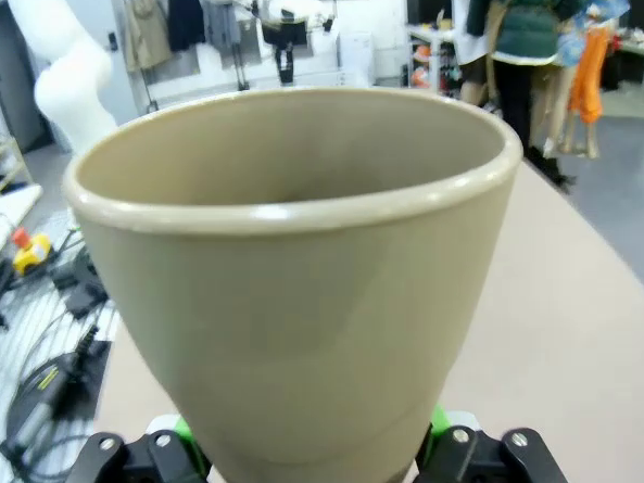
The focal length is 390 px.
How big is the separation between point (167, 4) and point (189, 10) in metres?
0.226

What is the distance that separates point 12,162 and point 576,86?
168.30 inches

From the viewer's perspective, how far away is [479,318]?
348 mm

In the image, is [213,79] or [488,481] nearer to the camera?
[488,481]

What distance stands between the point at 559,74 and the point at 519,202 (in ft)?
5.676

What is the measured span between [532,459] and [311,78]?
4048mm

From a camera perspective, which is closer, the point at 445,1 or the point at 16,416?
the point at 16,416

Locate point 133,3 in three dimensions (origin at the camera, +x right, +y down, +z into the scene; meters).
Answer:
(-1.736, -2.221, 2.885)

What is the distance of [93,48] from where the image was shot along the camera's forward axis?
2.094ft

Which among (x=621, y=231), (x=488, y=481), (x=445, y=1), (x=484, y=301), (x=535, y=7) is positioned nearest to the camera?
(x=488, y=481)

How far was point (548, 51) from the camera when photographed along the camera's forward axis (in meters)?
1.424

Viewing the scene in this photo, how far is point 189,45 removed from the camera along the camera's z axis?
10.904 feet

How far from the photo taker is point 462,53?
1942 mm

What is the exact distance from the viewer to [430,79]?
2.663 meters

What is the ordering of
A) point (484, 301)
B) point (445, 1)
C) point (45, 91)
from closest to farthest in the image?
point (484, 301) → point (45, 91) → point (445, 1)

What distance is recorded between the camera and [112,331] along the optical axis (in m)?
0.570

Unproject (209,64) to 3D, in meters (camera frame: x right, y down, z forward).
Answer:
(-1.129, -1.788, 3.587)

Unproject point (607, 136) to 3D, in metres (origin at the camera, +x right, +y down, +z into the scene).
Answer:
(2.345, -0.894, 2.564)

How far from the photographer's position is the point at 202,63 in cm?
357.3

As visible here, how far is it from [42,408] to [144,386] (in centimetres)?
24.7

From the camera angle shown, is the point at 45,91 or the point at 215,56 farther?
the point at 215,56

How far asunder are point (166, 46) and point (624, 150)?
4.119 metres

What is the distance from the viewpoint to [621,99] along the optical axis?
10.993ft
